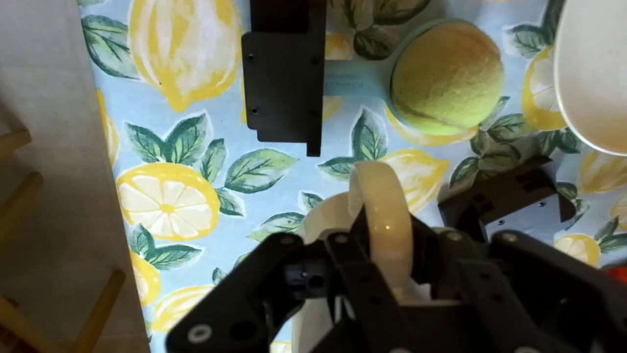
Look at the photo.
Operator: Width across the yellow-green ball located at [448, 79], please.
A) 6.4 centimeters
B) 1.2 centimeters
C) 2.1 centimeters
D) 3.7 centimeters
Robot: A) 6.4 centimeters
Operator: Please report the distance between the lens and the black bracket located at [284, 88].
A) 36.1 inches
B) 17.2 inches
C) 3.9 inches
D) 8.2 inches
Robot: D) 8.2 inches
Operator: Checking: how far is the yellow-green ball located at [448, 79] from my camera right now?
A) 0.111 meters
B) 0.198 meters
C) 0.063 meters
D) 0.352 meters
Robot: B) 0.198 meters
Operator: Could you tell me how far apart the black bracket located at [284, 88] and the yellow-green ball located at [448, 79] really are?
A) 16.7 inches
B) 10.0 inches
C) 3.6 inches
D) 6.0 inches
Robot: C) 3.6 inches
